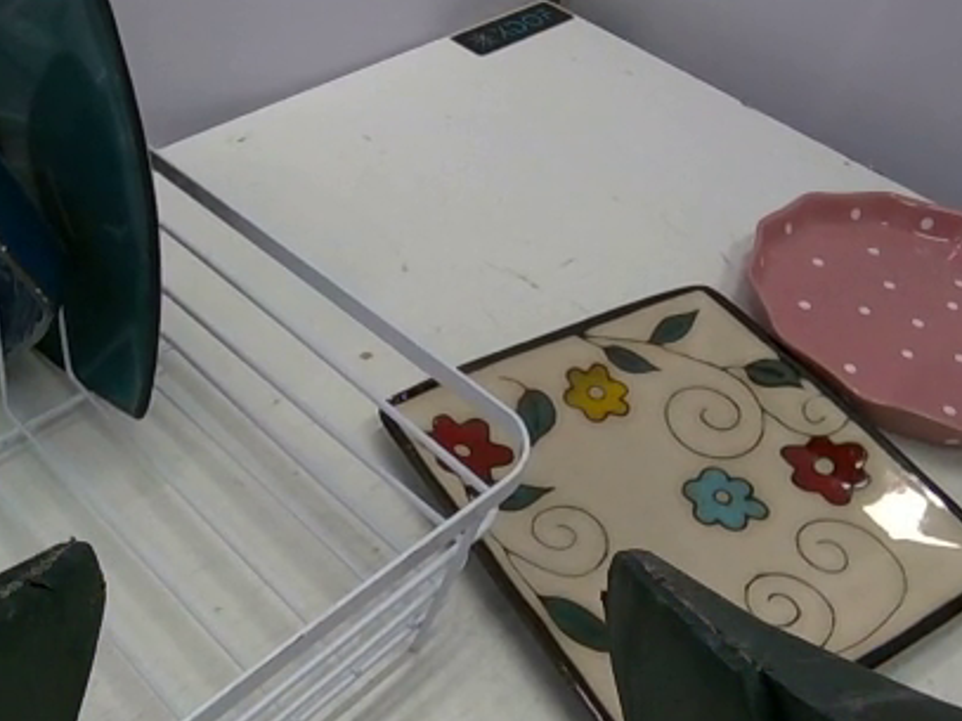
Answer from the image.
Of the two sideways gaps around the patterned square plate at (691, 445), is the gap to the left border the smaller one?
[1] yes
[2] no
2
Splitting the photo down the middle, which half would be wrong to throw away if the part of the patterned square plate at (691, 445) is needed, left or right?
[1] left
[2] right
2
